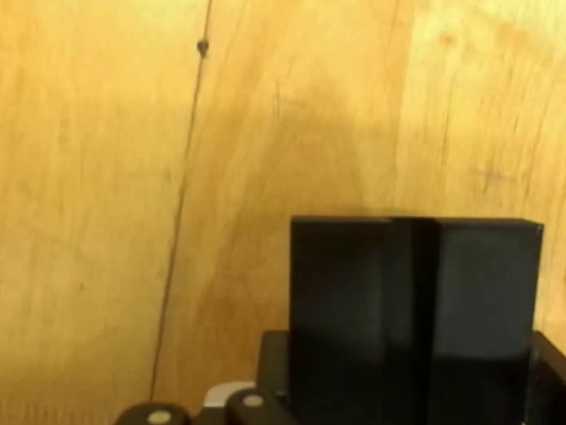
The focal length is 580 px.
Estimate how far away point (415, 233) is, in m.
0.152
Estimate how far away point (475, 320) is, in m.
0.146
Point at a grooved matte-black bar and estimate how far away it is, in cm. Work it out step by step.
Location: (488, 256)
Opposite edges: (432, 349), (529, 356)
Apparent size = √((529 − 432)² + (356 − 349)²) = 97 px
Physical size ≈ 2.6 cm
Depth = focal length × physical size ÷ apparent size = 580 × 2.6 ÷ 97 = 15.5 cm
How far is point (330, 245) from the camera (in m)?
0.144
